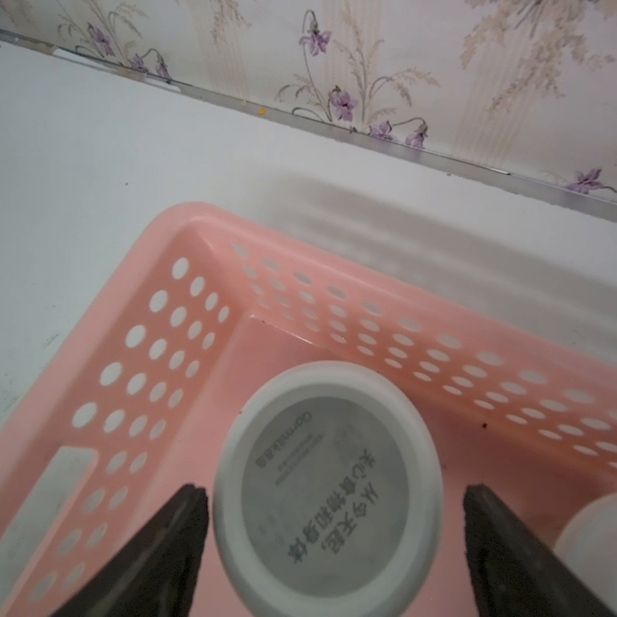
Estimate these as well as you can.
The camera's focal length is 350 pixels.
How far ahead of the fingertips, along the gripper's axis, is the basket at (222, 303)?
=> It's 10.3 cm.
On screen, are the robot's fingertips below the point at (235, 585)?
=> No.
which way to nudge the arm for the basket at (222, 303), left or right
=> That's left.
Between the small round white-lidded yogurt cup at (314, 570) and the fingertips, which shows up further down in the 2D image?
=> In the 2D image, the small round white-lidded yogurt cup at (314, 570) appears further down.
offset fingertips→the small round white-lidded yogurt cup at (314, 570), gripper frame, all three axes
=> 0.3 cm left, 1.4 cm down and 0.8 cm back to reach the small round white-lidded yogurt cup at (314, 570).
